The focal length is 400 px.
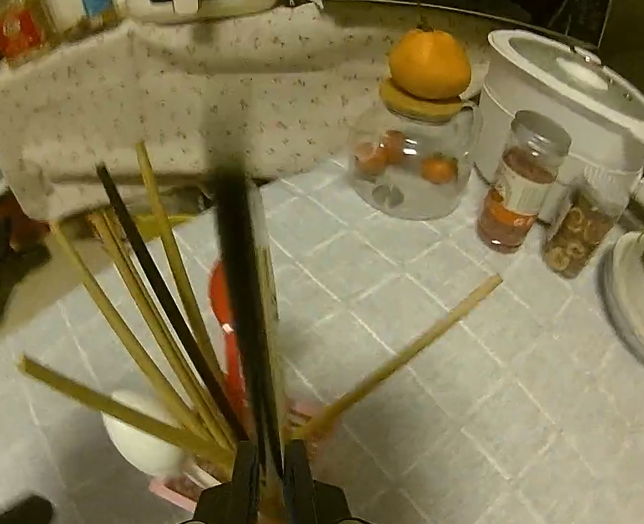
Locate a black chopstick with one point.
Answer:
(245, 296)

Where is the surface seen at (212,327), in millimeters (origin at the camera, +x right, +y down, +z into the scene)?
(-95, 55, 337)

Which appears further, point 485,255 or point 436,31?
point 485,255

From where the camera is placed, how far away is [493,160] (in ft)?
1.438

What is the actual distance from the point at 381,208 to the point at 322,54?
0.903ft

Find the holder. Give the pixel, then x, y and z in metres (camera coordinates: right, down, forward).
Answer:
(179, 489), at (-0.071, 0.113, 0.171)

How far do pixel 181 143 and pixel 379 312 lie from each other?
434mm

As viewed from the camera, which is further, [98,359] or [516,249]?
[516,249]

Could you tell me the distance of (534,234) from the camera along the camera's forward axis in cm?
43.0

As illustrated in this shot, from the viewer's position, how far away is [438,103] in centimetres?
35.8

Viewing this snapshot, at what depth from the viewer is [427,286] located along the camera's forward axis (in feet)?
1.225

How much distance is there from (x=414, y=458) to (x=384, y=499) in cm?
3.9

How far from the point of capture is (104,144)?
571 mm

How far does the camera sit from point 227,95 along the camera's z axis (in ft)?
1.887

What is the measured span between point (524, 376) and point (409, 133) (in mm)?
248

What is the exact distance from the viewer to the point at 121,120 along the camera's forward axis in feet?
1.819

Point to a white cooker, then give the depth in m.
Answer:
(572, 93), 0.312 m

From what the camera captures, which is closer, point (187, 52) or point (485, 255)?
point (485, 255)

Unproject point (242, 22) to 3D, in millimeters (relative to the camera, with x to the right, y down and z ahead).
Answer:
(-98, -351, 499)

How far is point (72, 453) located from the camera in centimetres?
25.6
